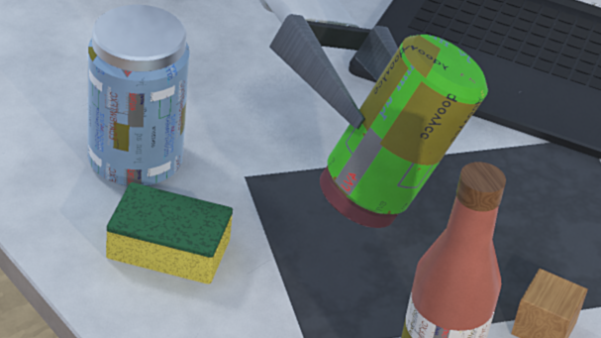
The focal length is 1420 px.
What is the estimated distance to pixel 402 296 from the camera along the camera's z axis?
3.803 feet

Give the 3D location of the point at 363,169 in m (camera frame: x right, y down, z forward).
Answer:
(0.048, 0.000, 1.061)

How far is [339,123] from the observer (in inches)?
51.98

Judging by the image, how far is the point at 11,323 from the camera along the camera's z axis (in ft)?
7.311

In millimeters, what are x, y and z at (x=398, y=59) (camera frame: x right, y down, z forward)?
(72, -80, 1035)

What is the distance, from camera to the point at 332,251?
119.1 cm

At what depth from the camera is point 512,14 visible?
4.799ft

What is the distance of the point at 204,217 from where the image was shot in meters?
1.153

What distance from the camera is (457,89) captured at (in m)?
1.019

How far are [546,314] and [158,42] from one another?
379 millimetres

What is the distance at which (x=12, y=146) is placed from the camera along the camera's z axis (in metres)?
1.251

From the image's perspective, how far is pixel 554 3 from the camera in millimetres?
1488

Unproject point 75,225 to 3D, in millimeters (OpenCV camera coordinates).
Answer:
(-187, 47, 1184)
